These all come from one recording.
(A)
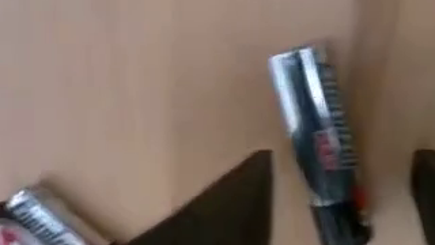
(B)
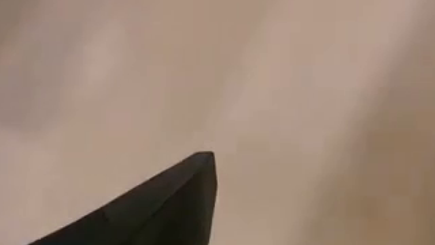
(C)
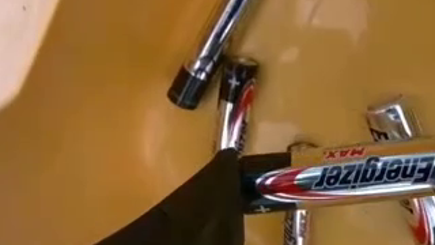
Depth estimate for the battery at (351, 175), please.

92 millimetres

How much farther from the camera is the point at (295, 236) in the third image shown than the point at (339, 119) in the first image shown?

59 millimetres

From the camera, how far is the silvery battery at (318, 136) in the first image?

86 millimetres

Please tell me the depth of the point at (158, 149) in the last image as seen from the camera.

153 millimetres

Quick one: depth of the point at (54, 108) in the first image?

127 millimetres

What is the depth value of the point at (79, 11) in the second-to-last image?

190 millimetres

